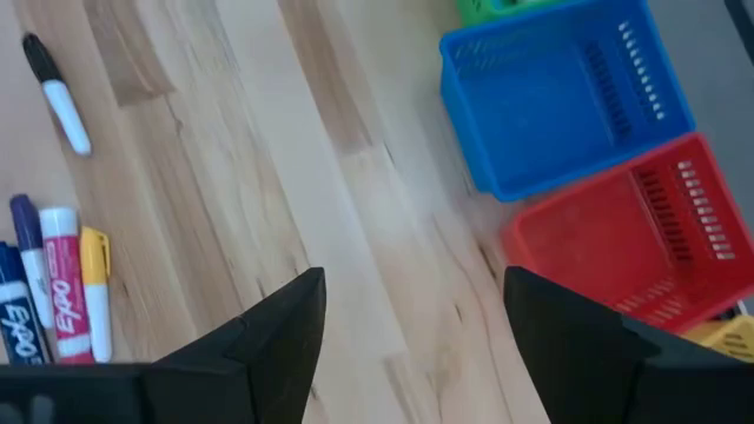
- I want to know the distance between the gripper fingertips and the blue bin located at (554, 107). Give it in cm. A rough figure will do.
- 26 cm.
